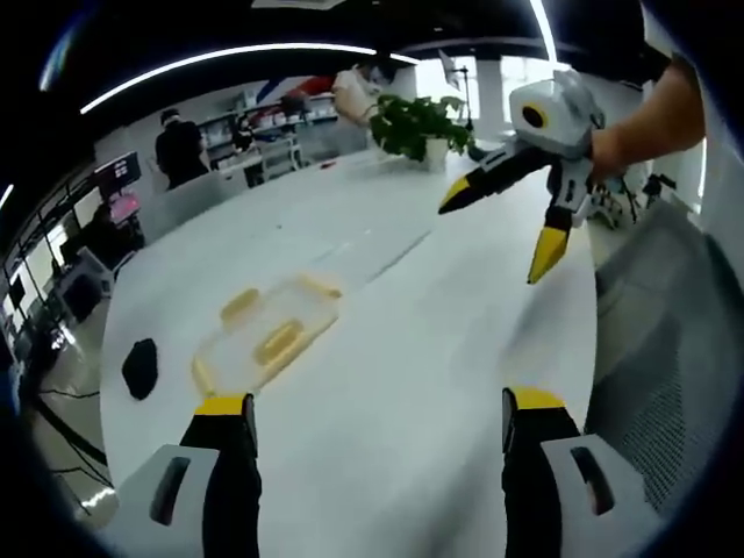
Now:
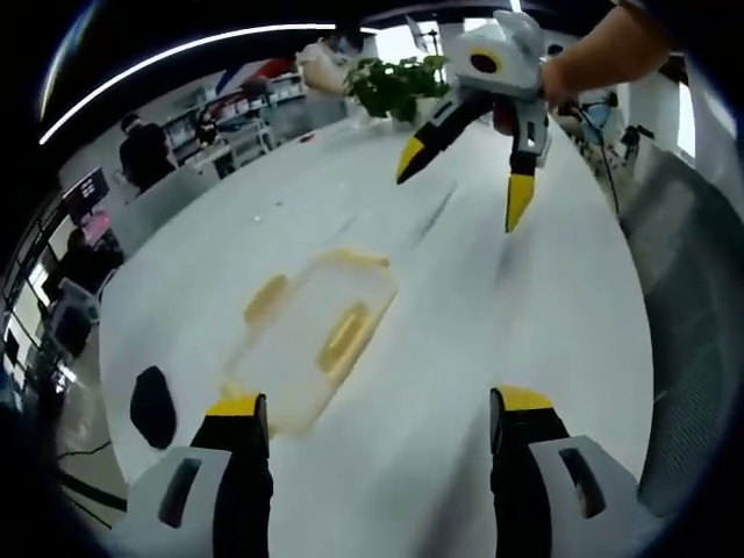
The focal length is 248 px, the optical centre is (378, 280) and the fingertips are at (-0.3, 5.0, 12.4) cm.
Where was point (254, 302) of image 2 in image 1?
[227, 307]
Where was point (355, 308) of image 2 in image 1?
[292, 324]
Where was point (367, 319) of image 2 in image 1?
[301, 335]
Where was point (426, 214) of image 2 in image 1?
[395, 254]
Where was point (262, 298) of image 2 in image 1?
[234, 305]
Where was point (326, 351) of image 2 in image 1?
[262, 349]
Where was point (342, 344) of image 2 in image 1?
[277, 348]
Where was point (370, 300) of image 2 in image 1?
[308, 322]
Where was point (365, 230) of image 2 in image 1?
[337, 261]
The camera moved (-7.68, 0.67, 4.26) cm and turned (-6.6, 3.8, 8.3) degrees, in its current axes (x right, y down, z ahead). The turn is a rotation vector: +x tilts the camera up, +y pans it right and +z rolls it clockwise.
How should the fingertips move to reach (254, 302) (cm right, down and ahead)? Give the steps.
Same point in image 1: (227, 307)
Lens distortion: too large to triangulate
Depth ≈ 20.7 cm
Right of the camera ≈ -11.5 cm
Down from the camera ≈ 2.1 cm
Offset = (right, down, depth) − fingertips = (-11.5, 2.1, 20.7) − (-0.3, 5.0, 12.4) = (-11.2, -2.9, 8.3) cm
Is that point where the fingertips would close? no
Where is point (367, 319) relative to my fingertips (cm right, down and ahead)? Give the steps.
Same point in image 1: (301, 335)
Lens distortion: small
With the camera's turn undone = (301, 335) rotated by (6.6, -3.8, -8.3) degrees = (291, 318)
Parallax in x = 291 − 367 = -76 px
Pixels from centre = 291 − 378 = -87 px
Depth = (focal length × move right − pixels from centre × move ahead) / parallax = (248 × (-7.68) − (-87) × 4.26) / (-76) = (-1904.64 − (-370.62)) / (-76) = -1534.02 / (-76) = 20.2 cm
Right of the camera = (x − centre x) × depth / focal length = (367 − 378) × 20.2 / 248 = -0.9 cm
Down from the camera = (y − centre y) × depth / focal length = (319 − 280) × 20.2 / 248 = 3.2 cm
Offset = (right, down, depth) − fingertips = (-0.9, 3.2, 20.2) − (-0.3, 5.0, 12.4) = (-0.6, -1.8, 7.8) cm
Is that point where the fingertips would close? no
